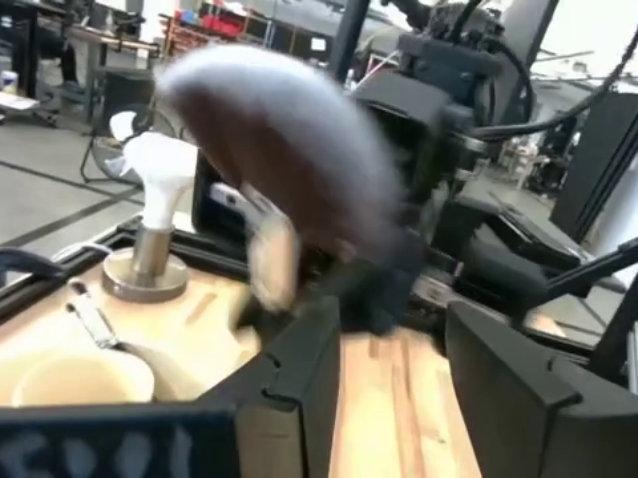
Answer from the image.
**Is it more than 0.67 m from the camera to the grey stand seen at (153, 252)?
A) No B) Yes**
A

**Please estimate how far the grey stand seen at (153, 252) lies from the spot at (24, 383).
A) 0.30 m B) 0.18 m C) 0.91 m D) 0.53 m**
A

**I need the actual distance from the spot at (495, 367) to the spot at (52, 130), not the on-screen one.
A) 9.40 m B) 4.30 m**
B

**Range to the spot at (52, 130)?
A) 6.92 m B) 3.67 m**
B

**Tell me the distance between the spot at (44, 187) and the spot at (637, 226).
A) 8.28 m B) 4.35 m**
B

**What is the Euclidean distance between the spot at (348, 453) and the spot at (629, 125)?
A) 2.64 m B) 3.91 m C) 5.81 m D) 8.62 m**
B

